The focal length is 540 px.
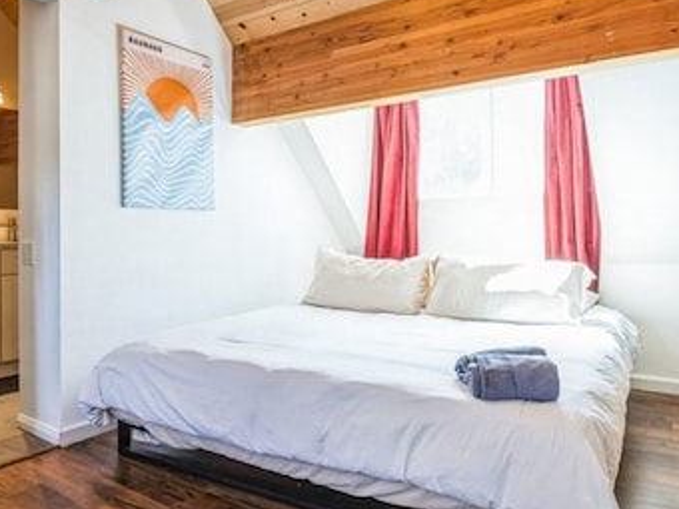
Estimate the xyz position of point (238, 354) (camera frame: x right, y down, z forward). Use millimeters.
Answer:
(-402, 392, 2134)

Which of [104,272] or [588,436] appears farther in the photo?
[104,272]

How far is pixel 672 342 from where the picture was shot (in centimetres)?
336

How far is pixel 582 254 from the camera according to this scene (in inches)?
136

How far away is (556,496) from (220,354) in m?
1.27

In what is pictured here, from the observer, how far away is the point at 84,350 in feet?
8.67

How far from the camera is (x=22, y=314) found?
272 cm

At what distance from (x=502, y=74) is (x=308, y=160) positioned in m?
1.82

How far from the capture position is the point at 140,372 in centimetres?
223

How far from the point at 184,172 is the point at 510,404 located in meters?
2.27

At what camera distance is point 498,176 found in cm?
389

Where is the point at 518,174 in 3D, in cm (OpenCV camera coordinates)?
(126, -57, 381)

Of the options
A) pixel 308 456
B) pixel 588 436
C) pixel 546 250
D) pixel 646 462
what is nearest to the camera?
pixel 588 436

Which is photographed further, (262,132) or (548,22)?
(262,132)

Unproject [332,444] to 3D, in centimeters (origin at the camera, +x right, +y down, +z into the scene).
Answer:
(-3, 62, 179)

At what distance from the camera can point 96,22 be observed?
2.63 meters

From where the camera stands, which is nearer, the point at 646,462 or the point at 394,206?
the point at 646,462

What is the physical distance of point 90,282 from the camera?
2.66 m

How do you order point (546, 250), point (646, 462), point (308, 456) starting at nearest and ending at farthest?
point (308, 456), point (646, 462), point (546, 250)

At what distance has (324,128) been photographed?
3945 mm

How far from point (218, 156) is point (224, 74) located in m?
0.54

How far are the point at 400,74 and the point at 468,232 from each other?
1499 mm

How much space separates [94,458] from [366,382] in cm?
142
